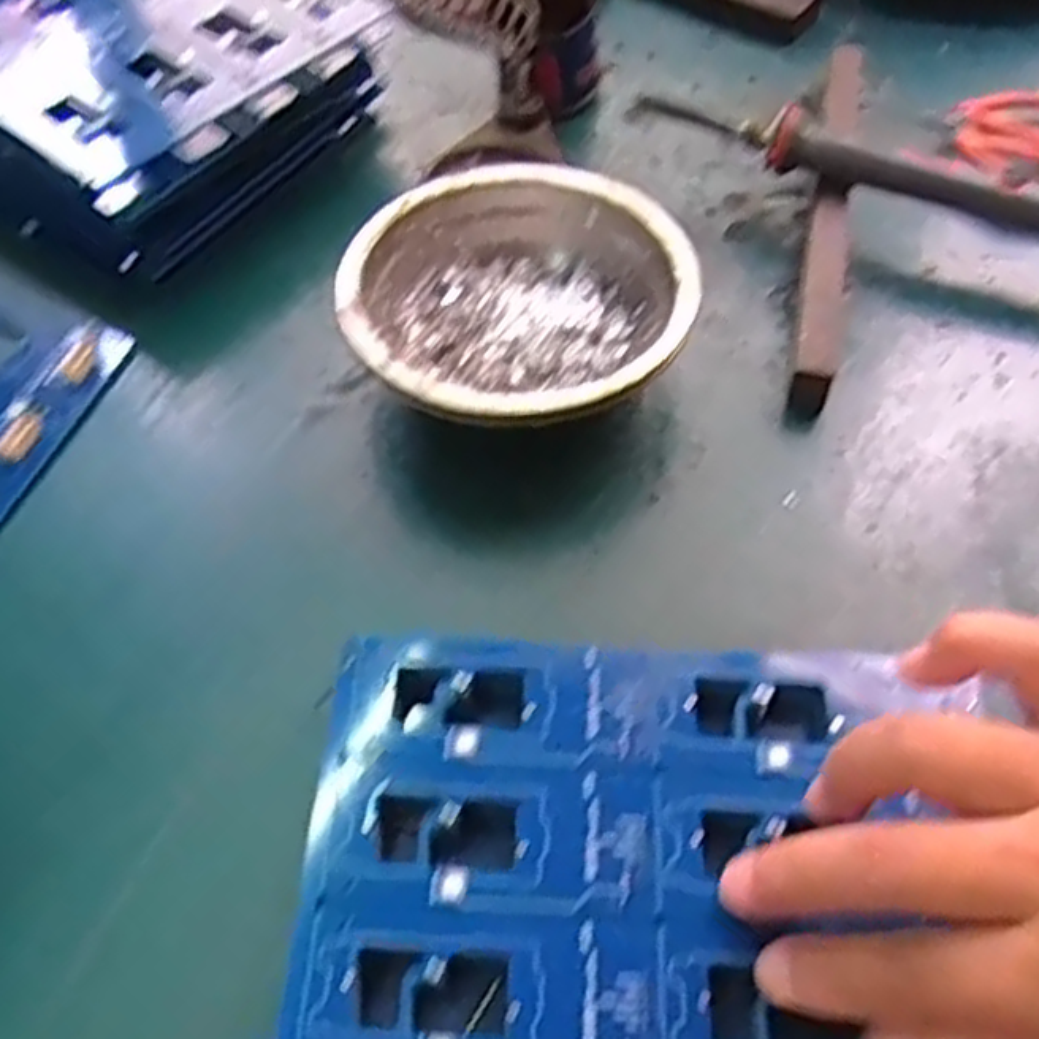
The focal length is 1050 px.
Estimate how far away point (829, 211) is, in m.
0.449
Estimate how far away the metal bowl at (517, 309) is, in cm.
40.7
